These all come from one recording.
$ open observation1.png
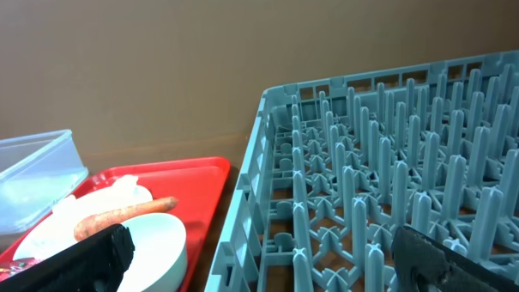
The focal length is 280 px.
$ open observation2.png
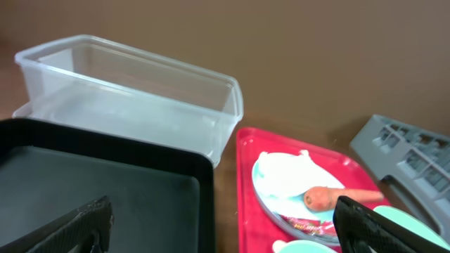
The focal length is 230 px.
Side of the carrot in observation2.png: right.
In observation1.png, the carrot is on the left.
